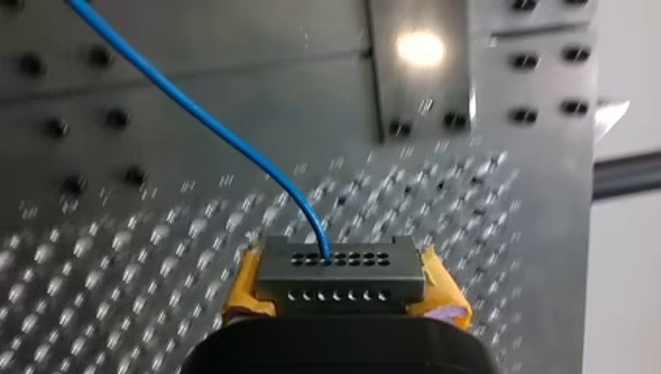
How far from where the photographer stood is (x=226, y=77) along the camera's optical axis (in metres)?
0.232

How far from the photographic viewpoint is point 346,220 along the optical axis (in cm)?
26.5

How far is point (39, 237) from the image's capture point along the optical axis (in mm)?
244

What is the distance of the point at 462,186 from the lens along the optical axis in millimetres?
269

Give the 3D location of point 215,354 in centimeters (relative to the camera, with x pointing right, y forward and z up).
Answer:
(-1.9, 7.8, -2.5)

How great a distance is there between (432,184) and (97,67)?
0.595ft

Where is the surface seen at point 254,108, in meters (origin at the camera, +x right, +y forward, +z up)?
(-0.040, 0.239, 0.047)

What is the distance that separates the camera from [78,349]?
26.7 cm

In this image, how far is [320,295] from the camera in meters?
0.114

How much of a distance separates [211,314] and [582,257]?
23.0 cm

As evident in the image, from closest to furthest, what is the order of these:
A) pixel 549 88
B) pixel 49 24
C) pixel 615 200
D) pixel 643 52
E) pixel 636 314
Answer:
pixel 49 24
pixel 549 88
pixel 643 52
pixel 615 200
pixel 636 314

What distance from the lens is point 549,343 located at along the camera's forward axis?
1.029 ft

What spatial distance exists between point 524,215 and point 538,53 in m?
0.092

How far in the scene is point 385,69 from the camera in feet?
0.786

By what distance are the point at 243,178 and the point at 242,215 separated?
0.021 m

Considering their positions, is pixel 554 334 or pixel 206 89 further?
pixel 554 334

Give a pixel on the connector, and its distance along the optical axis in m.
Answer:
(367,270), 0.116 m

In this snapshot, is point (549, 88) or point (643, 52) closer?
point (549, 88)
